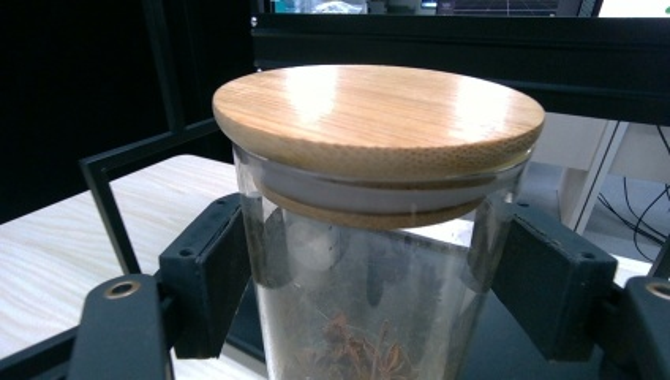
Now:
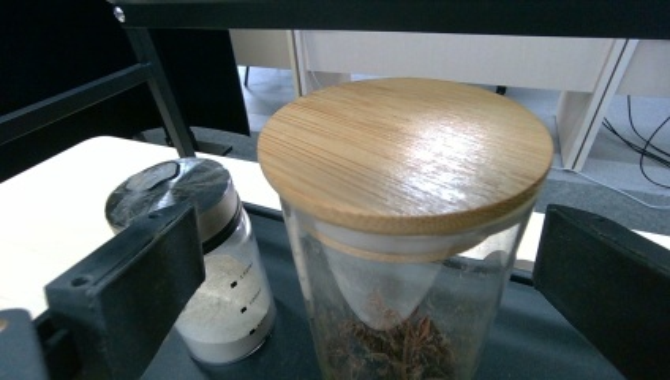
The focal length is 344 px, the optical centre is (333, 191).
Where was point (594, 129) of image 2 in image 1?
[591, 202]
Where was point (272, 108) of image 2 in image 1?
hidden
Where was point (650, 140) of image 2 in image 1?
[641, 217]
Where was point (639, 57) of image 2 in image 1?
[628, 141]
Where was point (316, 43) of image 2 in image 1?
hidden
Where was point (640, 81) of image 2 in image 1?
[630, 164]
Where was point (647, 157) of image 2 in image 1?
[640, 234]
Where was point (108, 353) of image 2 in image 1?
on the gripper
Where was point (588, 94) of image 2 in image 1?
[585, 171]
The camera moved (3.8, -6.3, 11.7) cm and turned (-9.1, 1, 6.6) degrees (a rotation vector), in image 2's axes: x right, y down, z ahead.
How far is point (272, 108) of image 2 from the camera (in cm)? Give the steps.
In image 1: hidden, so can't triangulate
Depth by eye ≈ 202.1 cm
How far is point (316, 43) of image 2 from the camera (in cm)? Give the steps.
In image 1: hidden, so can't triangulate
Depth by eye ≈ 149.7 cm
